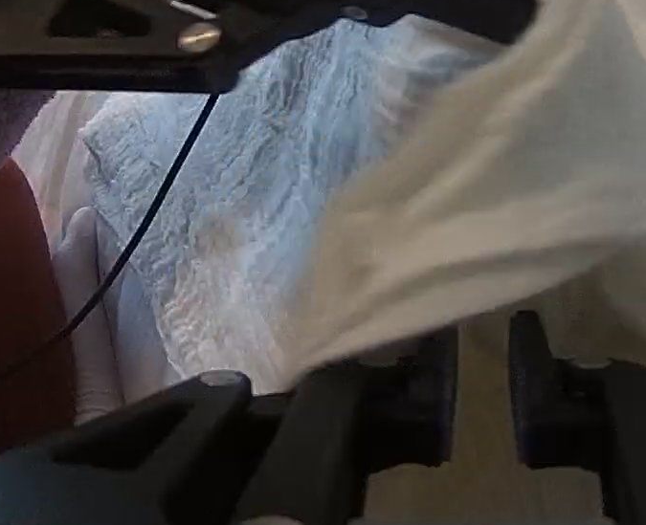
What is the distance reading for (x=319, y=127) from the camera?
0.302 m

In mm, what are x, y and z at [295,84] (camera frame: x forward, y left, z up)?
(327, 14, 82)

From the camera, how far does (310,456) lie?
0.075 metres

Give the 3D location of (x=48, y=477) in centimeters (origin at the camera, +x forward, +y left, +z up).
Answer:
(7.0, 3.0, -2.3)

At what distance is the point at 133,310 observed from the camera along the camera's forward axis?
0.440 meters

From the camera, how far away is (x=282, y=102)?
33.3cm

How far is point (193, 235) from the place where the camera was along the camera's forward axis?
0.371m

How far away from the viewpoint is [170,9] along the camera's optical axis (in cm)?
14.7

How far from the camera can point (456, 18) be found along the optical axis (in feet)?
0.474

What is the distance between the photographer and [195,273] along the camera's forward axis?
358mm

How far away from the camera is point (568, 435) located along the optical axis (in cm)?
8.7
